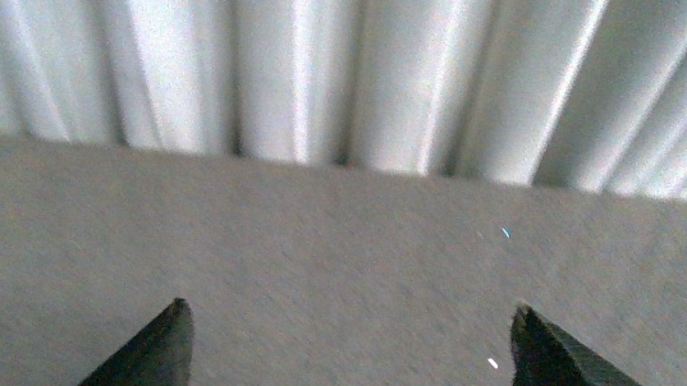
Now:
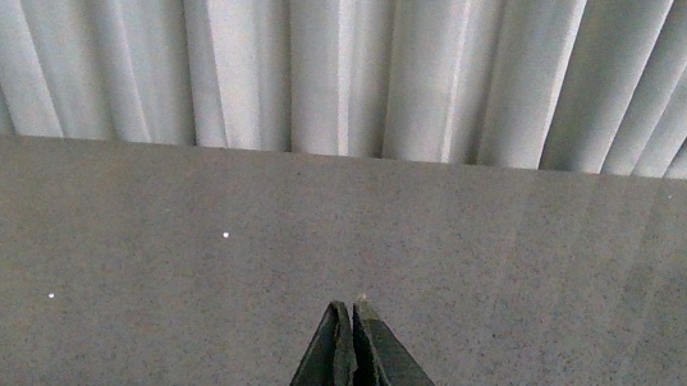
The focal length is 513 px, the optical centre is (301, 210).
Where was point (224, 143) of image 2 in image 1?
[157, 145]
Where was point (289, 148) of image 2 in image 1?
[236, 152]
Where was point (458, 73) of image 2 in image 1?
[442, 73]
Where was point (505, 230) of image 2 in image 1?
[491, 275]
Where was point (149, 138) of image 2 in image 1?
[66, 136]
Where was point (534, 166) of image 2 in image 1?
[525, 181]
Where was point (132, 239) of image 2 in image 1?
[28, 291]
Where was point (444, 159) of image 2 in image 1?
[421, 169]
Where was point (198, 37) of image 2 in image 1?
[117, 21]
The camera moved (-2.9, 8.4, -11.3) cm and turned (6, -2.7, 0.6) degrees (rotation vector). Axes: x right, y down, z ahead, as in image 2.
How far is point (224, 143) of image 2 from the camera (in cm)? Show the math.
In image 1: (157, 145)
Lens distortion: small
Without the rotation = (157, 145) rotated by (-6, 2.7, -0.6) degrees = (183, 201)
Disparity in y = 201 - 143 = 58 px
Pixels from centre = 201 - 210 = -9 px
Depth = (focal length × move down - pixels from centre × move ahead) / disparity = (513 × 8.4 - (-9) × (-11.3)) / 58 = (4309.2 - 101.7) / 58 = 4207.5 / 58 = 72.5 cm
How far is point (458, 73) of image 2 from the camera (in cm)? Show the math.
In image 1: (442, 73)
Lens distortion: small
Without the rotation = (442, 73) rotated by (-6, 2.7, -0.6) degrees = (464, 126)
Disparity in y = 126 - 73 = 53 px
Pixels from centre = 126 - 210 = -84 px
Depth = (focal length × move down - pixels from centre × move ahead) / disparity = (513 × 8.4 - (-84) × (-11.3)) / 53 = (4309.2 - 949.2) / 53 = 3360 / 53 = 63.4 cm
